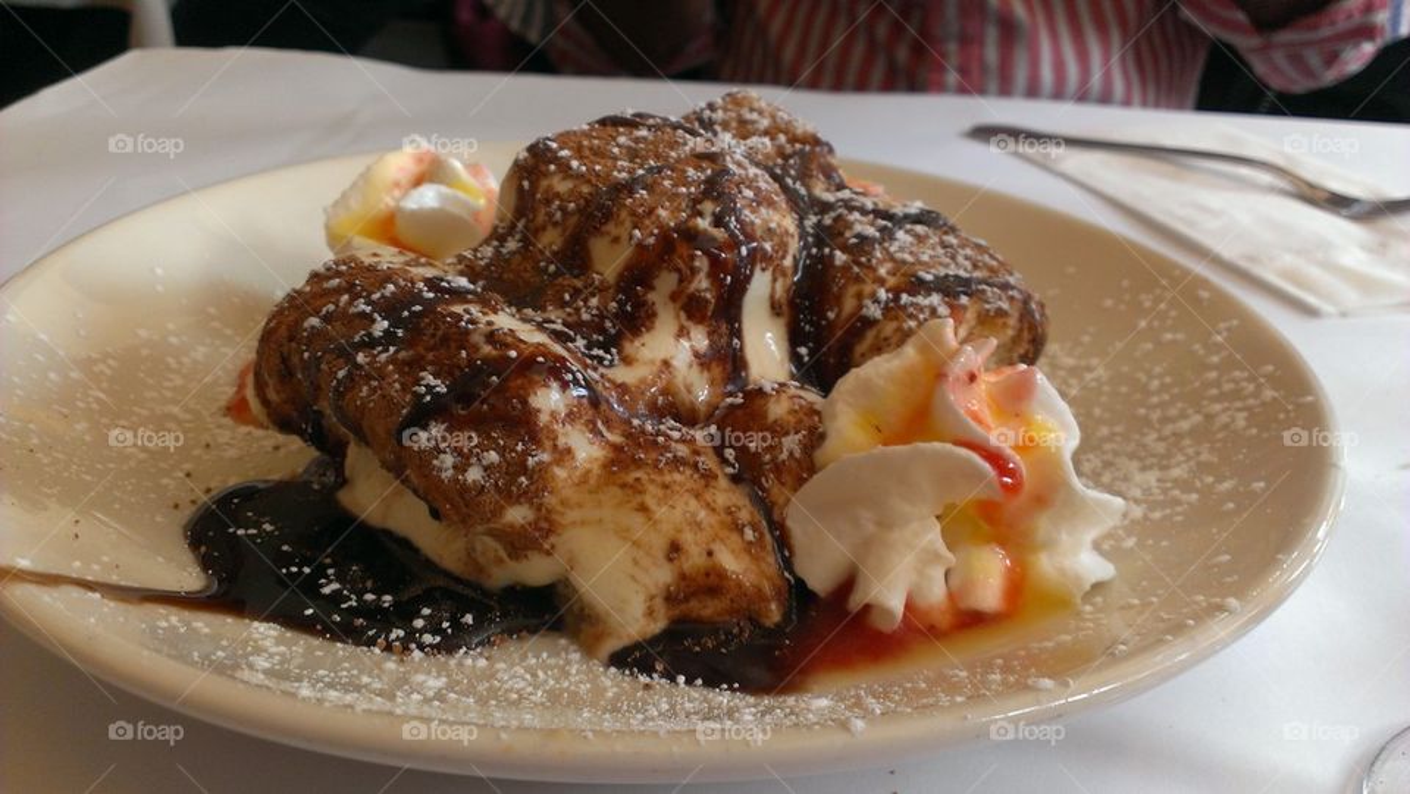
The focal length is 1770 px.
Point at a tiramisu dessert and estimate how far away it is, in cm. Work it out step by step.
Position in the image: (651, 416)
Opposite edges: (232, 408), (1069, 416)
Size in the image = sqrt((1069 - 232)^2 + (416 - 408)^2) = 837 px
Actual size ≈ 14.0 cm
Distance = focal length * actual size / size in the image = 1770 * 14.0 / 837 = 29.6 cm
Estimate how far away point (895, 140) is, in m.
0.520
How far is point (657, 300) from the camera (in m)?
0.307
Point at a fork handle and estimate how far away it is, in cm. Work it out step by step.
Position in the image: (1150, 151)
Opposite edges: (971, 128), (1324, 190)
Size in the image = sqrt((1324 - 971)^2 + (190 - 128)^2) = 358 px
Actual size ≈ 9.9 cm
Distance = focal length * actual size / size in the image = 1770 * 9.9 / 358 = 48.9 cm
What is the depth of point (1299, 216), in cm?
47.3
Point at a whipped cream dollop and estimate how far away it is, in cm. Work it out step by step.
Position in the image: (948, 486)
Opposite edges: (812, 477), (1124, 504)
Size in the image = sqrt((1124 - 812)^2 + (504 - 477)^2) = 313 px
Actual size ≈ 5.2 cm
Distance = focal length * actual size / size in the image = 1770 * 5.2 / 313 = 29.4 cm
